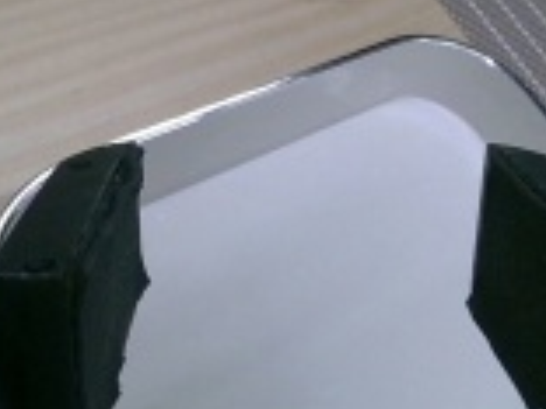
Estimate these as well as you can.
Point column 127, row 78 appears at a camera distance of 196 mm.
Along the camera's viewing axis, the dish @ column 330, row 326 is 177 mm out.
In camera coordinates, point column 40, row 113 has a depth of 182 mm.
Comparing how far point column 61, row 298 and point column 306, row 361 are from the camera, the farther is point column 306, row 361.
Point column 393, row 43 appears at a camera distance of 198 mm.
Comparing point column 232, row 361 and point column 64, row 396, the smaller distance from the camera belongs to point column 64, row 396.
